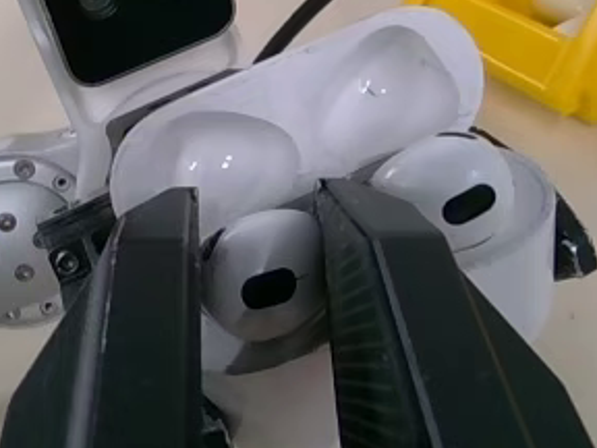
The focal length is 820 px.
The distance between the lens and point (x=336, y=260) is 89 mm.
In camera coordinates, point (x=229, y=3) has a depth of 183 mm.
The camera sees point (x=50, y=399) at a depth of 64 mm.
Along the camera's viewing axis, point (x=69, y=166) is 237 mm out.
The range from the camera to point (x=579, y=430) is 66 mm.
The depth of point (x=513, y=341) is 71 mm.
